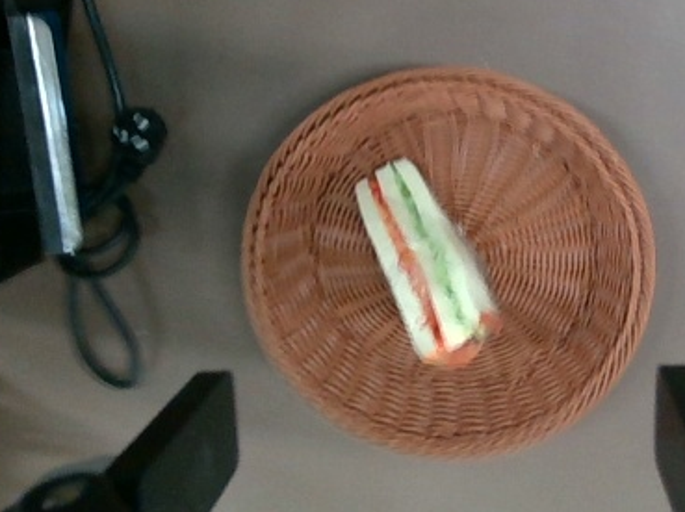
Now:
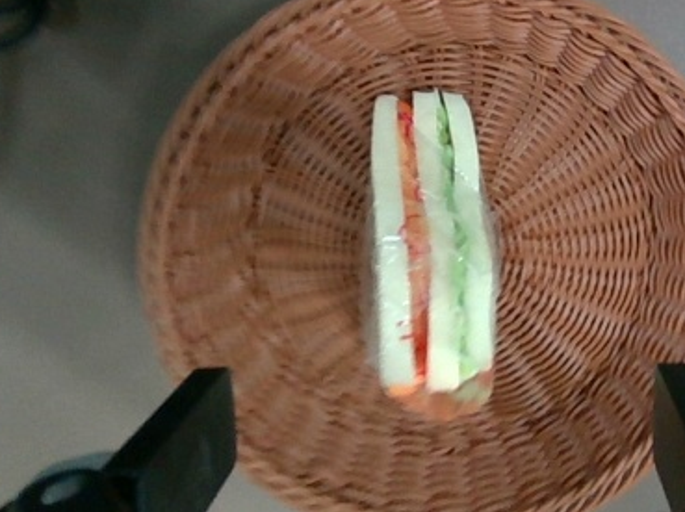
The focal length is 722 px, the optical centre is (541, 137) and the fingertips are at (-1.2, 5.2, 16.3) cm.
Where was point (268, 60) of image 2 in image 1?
[277, 197]
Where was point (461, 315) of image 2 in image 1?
[452, 298]
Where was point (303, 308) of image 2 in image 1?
[380, 335]
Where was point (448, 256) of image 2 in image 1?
[432, 266]
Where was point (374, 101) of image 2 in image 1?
[355, 187]
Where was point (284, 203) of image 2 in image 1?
[336, 274]
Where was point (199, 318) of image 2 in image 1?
[319, 367]
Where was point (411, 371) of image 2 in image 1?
[434, 345]
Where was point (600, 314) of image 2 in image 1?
[569, 251]
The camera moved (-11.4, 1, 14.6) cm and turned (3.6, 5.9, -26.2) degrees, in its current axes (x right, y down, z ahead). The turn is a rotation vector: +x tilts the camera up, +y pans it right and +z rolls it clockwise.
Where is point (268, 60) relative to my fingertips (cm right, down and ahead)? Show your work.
Match in image 1: (277, 197)
Lens distortion: small
With the camera's turn undone = (277, 197) rotated by (-3.6, -5.9, 26.2) degrees = (181, 99)
Disparity in x = 181 - 268 = -87 px
Pixels from centre = 181 - 541 = -360 px
Depth = (focal length * move right - pixels from centre * move ahead) / disparity = (722 * (-11.4) - (-360) * 14.6) / (-87) = (-8230.8 - (-5256)) / (-87) = -2974.8 / (-87) = 34.2 cm
Right of the camera = (x - centre x) * depth / focal length = (268 - 541) * 34.2 / 722 = -12.9 cm
Down from the camera = (y - centre y) * depth / focal length = (60 - 137) * 34.2 / 722 = -3.6 cm
Offset = (right, down, depth) - fingertips = (-12.9, -3.6, 34.2) - (-1.2, 5.2, 16.3) = (-11.7, -8.8, 17.9) cm
Between the fingers? no
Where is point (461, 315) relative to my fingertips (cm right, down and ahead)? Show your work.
Match in image 1: (452, 298)
Lens distortion: small
With the camera's turn undone = (452, 298) rotated by (-3.6, -5.9, 26.2) degrees = (301, 274)
Disparity in x = 301 - 461 = -160 px
Pixels from centre = 301 - 541 = -240 px
Depth = (focal length * move right - pixels from centre * move ahead) / disparity = (722 * (-11.4) - (-240) * 14.6) / (-160) = (-8230.8 - (-3504)) / (-160) = -4726.8 / (-160) = 29.5 cm
Right of the camera = (x - centre x) * depth / focal length = (461 - 541) * 29.5 / 722 = -3.3 cm
Down from the camera = (y - centre y) * depth / focal length = (315 - 137) * 29.5 / 722 = 7.3 cm
Offset = (right, down, depth) - fingertips = (-3.3, 7.3, 29.5) - (-1.2, 5.2, 16.3) = (-2.1, 2.1, 13.2) cm
Between the fingers? no
